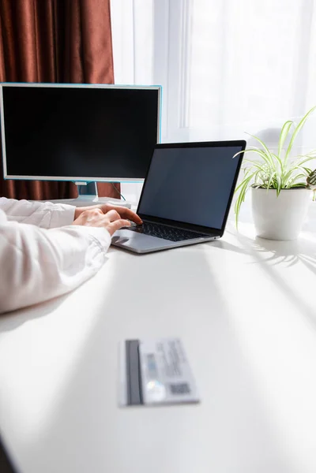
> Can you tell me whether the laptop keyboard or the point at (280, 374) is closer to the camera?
The point at (280, 374) is in front.
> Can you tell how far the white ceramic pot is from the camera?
Estimated at 114 centimeters.
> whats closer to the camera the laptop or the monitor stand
The laptop is in front.
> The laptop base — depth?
I'd estimate 108 centimeters.
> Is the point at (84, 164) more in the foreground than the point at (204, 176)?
No
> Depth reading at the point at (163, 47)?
Roughly 198 centimeters from the viewpoint.
